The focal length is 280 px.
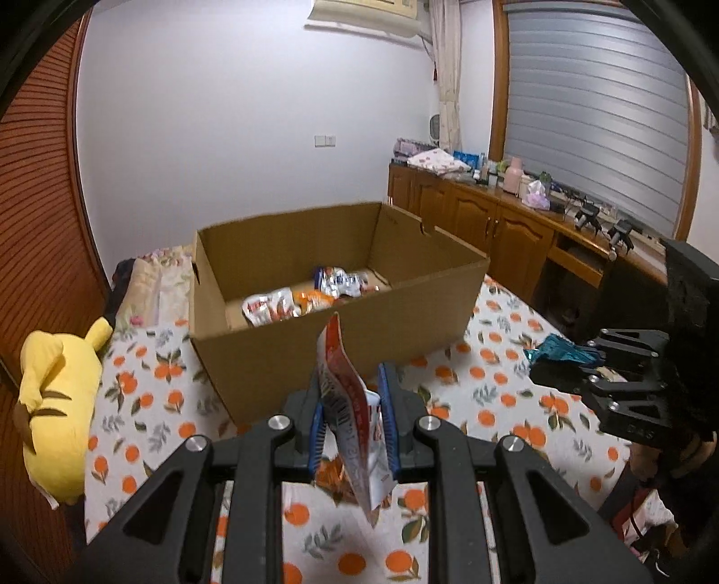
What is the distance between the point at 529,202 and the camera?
125.5cm

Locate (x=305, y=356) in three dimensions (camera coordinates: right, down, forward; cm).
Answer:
(-4.3, 4.8, 22.3)

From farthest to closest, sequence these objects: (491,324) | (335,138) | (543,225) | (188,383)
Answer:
1. (335,138)
2. (543,225)
3. (491,324)
4. (188,383)

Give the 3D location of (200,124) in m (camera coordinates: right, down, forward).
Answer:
(-1.068, -1.181, 1.376)

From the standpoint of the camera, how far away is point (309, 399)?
0.302ft

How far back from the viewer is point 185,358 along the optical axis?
300mm

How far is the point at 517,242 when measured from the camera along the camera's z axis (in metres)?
1.30

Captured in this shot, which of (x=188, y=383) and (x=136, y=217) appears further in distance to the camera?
(x=136, y=217)

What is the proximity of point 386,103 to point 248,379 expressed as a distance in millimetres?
2374

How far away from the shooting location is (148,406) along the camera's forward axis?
0.762 ft

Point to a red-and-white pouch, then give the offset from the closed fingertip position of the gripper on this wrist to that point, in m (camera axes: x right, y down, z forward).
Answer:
(348, 400), offset (-0.003, 0.002, -0.036)

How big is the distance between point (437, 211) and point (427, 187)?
0.681 ft

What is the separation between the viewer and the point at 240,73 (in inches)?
50.81

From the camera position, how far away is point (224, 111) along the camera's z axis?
1.41m

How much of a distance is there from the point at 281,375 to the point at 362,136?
2.22 m

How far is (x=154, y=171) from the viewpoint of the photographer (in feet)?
4.54

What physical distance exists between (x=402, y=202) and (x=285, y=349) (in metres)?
2.20

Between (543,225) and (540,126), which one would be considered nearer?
(543,225)
